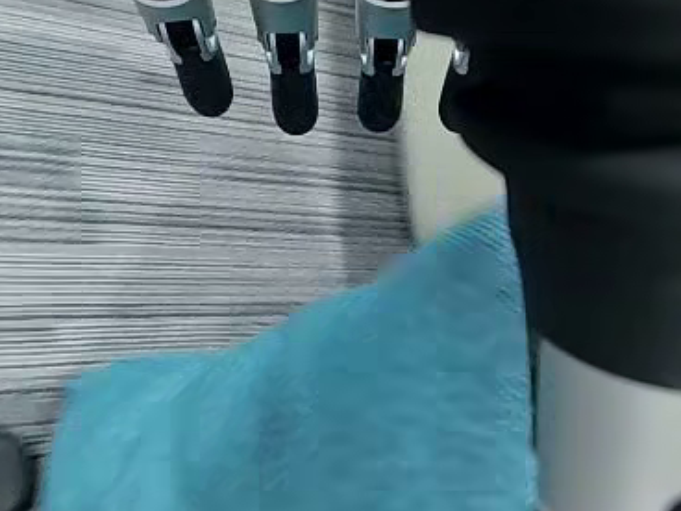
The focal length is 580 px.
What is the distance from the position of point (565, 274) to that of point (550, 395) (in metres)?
0.020

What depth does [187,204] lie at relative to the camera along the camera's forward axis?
1.925 feet

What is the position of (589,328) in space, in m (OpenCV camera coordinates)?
(0.030, 0.009, 0.069)

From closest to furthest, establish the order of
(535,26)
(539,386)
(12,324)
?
(535,26), (539,386), (12,324)

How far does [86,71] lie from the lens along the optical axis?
0.594 m

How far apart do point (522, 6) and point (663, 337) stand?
0.039m

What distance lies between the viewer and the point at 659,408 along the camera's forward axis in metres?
0.069

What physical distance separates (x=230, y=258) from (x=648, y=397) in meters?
0.536

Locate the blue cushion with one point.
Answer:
(280, 502)

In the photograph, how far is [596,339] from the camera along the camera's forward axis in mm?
70

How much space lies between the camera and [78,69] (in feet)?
1.941

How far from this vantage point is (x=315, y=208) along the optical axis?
64.2 centimetres

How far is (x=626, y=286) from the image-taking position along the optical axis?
64 mm

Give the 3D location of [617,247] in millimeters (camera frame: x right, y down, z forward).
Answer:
(29, -1, 62)

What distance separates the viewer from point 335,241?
0.638 meters

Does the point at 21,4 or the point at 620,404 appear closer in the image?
the point at 620,404

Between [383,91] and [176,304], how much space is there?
0.398 metres
